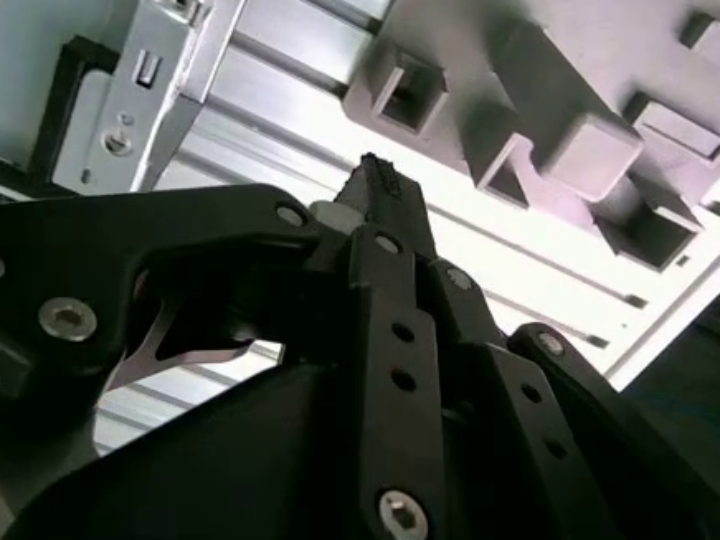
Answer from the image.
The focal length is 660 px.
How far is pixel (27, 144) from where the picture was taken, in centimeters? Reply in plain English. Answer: Pixel (27, 144) is at a depth of 21.4 cm.
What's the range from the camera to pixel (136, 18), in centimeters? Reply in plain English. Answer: In this image, the depth of pixel (136, 18) is roughly 17.9 cm.
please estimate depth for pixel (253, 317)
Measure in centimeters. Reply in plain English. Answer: Pixel (253, 317) appears at a camera distance of 11.5 cm.
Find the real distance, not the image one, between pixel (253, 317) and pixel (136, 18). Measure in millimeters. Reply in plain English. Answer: The estimated distance from pixel (136, 18) to pixel (253, 317) is 111 mm.
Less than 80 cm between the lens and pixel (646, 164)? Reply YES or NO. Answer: YES
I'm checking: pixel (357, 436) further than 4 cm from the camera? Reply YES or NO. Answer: YES
